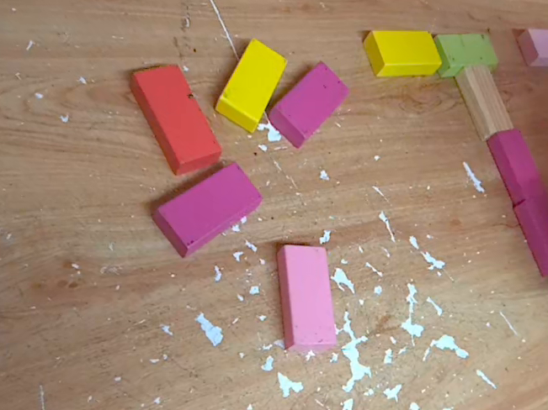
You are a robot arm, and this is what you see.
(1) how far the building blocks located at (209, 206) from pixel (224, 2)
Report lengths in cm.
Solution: 16.0
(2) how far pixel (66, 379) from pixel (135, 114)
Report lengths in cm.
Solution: 15.6
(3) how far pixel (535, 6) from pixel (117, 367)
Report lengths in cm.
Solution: 52.5
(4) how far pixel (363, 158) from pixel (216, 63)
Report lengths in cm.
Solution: 11.8
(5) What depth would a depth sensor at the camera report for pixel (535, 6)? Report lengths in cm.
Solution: 58.6
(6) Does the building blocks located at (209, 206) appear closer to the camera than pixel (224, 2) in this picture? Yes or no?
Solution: yes
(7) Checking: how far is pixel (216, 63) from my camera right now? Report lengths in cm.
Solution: 40.8
